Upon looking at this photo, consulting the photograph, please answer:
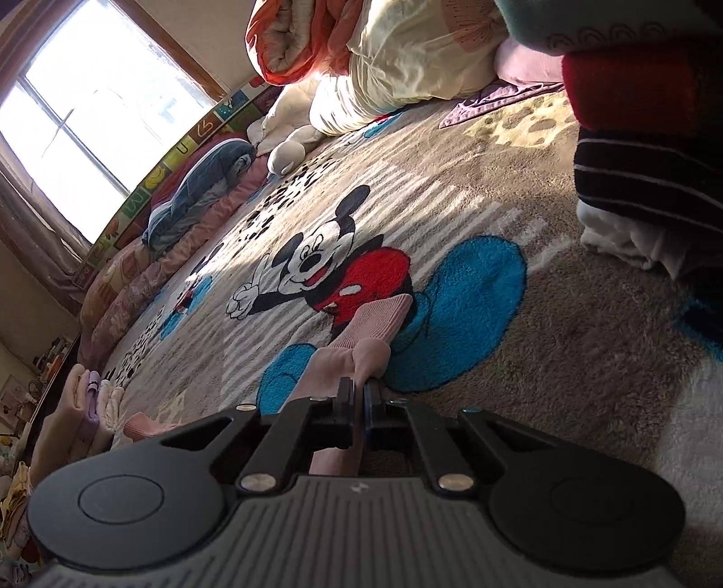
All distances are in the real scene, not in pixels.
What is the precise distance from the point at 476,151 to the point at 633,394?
279 millimetres

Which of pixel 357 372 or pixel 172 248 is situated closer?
pixel 357 372

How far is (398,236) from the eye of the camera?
0.280 metres

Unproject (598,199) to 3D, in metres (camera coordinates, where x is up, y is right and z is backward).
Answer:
(0.040, 0.092, -0.100)

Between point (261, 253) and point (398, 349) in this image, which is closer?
point (398, 349)

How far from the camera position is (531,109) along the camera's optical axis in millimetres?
287

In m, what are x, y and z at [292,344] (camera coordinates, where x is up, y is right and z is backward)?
(-0.032, -0.053, -0.271)

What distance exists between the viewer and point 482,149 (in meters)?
0.295

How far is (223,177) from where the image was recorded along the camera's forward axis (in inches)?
43.64

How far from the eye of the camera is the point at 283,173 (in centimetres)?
85.3

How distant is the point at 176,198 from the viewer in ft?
3.652

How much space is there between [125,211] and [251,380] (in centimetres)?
162.4

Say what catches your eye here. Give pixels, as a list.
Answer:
- ribbed pink cuff (361, 334)

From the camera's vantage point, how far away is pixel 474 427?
73mm

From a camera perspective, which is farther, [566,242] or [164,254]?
[164,254]

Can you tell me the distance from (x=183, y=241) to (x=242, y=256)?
2.336 feet

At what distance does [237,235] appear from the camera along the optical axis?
751mm

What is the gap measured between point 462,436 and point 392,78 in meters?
0.530
